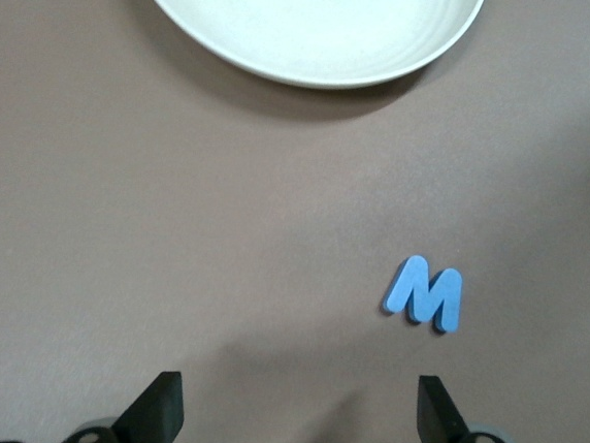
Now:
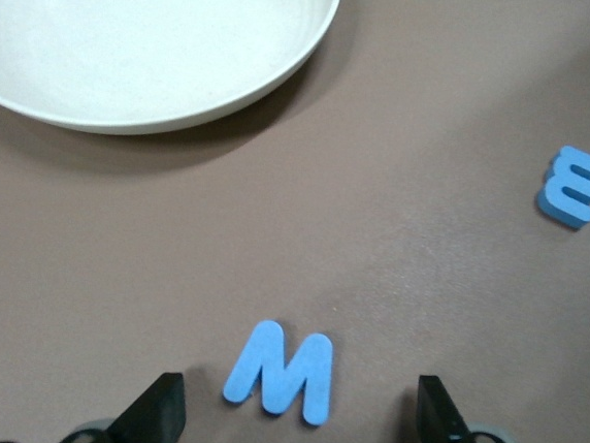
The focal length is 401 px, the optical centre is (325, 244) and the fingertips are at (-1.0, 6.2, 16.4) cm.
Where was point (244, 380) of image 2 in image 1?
[402, 297]
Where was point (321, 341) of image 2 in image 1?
[454, 274]
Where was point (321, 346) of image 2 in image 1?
[454, 278]
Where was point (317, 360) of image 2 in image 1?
[451, 288]
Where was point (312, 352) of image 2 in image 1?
[447, 281]
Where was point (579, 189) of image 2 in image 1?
out of view
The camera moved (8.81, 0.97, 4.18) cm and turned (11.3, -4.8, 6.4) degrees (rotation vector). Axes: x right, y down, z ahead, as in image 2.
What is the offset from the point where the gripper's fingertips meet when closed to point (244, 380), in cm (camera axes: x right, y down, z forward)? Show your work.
In image 1: (402, 297)
Lens distortion: small
Corrected for the turn = (402, 297) rotated by (-11.3, 4.8, -6.4) degrees = (452, 371)
Parallax in x = 452 - 244 = 208 px
Pixels from centre = 452 - 325 = 127 px
Depth = (focal length * move right - pixels from centre * move ahead) / parallax = (401 * 8.81 - 127 * 4.18) / 208 = (3532.81 - 530.86) / 208 = 3001.95 / 208 = 14.4 cm
Right of the camera = (x - centre x) * depth / focal length = (244 - 325) * 14.4 / 401 = -2.9 cm
Down from the camera = (y - centre y) * depth / focal length = (380 - 244) * 14.4 / 401 = 4.9 cm
Offset = (right, down, depth) - fingertips = (-2.9, 4.9, 14.4) - (-1.0, 6.2, 16.4) = (-1.9, -1.3, -2.0) cm
If I closed now, would that point be between the fingertips? maybe
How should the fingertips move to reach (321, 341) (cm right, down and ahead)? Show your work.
In image 1: (454, 274)
Lens distortion: small
Corrected for the turn = (454, 274) rotated by (-11.3, 4.8, -6.4) degrees = (504, 340)
Parallax in x = 504 - 321 = 183 px
Pixels from centre = 504 - 325 = 179 px
Depth = (focal length * move right - pixels from centre * move ahead) / parallax = (401 * 8.81 - 179 * 4.18) / 183 = (3532.81 - 748.22) / 183 = 2784.59 / 183 = 15.2 cm
Right of the camera = (x - centre x) * depth / focal length = (321 - 325) * 15.2 / 401 = -0.2 cm
Down from the camera = (y - centre y) * depth / focal length = (341 - 244) * 15.2 / 401 = 3.7 cm
Offset = (right, down, depth) - fingertips = (-0.2, 3.7, 15.2) - (-1.0, 6.2, 16.4) = (0.8, -2.5, -1.2) cm
If I closed now, would that point be between the fingertips? no
